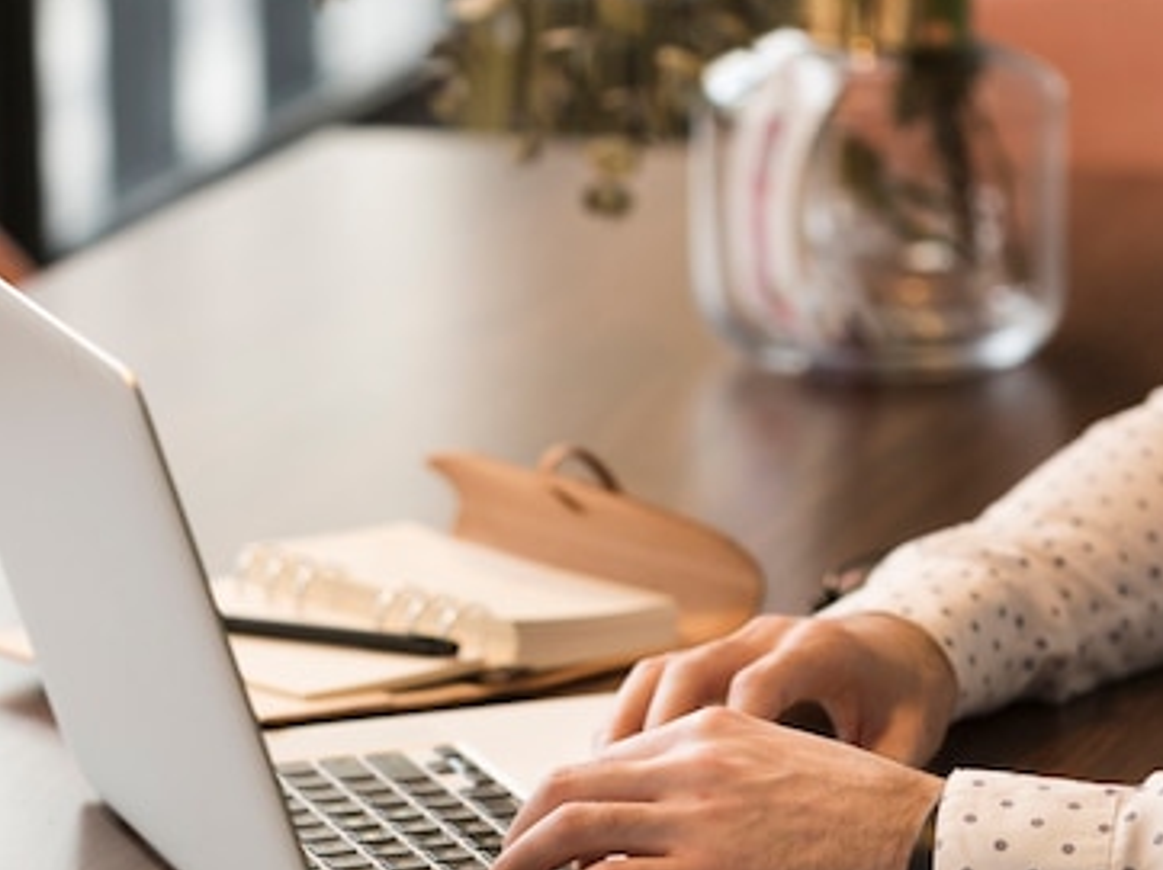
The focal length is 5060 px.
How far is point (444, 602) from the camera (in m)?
2.13
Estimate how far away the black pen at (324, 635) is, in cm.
211.0
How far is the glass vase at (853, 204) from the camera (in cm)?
266.6
